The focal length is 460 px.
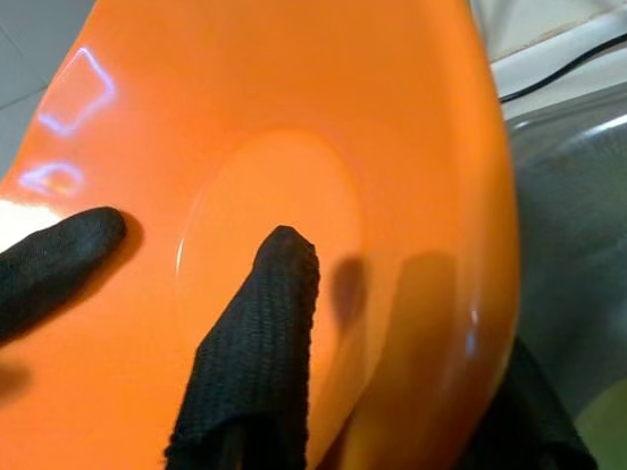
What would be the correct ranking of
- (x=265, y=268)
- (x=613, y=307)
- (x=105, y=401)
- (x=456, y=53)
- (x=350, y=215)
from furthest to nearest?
(x=613, y=307) > (x=105, y=401) > (x=350, y=215) > (x=265, y=268) > (x=456, y=53)

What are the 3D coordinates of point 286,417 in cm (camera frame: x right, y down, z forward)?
(-0.3, 2.4, 6.0)

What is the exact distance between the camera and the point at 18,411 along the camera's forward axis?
0.174 metres

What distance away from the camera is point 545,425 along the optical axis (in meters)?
0.063

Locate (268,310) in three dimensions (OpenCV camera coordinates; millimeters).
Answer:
(-7, 11, 70)

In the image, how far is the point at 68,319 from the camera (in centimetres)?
18.9

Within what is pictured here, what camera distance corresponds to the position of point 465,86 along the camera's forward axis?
60 mm

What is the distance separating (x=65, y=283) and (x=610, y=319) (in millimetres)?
348

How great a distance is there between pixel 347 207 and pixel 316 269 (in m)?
0.043

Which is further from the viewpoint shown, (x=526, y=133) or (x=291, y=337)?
(x=526, y=133)

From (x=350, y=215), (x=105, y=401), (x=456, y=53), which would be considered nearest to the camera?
(x=456, y=53)

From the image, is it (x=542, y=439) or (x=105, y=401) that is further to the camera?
(x=105, y=401)

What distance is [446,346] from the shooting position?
5.9cm

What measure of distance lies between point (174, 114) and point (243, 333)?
0.459 feet

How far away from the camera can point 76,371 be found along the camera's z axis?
7.20 inches

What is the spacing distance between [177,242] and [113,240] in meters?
0.026

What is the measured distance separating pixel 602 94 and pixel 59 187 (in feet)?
1.136

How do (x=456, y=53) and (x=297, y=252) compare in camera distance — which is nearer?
(x=456, y=53)

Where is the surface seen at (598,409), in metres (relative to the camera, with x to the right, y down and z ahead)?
(0.185, 0.113, 0.295)

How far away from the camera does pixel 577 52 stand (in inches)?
14.30

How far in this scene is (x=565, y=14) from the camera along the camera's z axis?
14.39 inches

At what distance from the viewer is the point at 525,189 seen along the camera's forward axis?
312mm

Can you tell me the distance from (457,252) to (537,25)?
413 mm
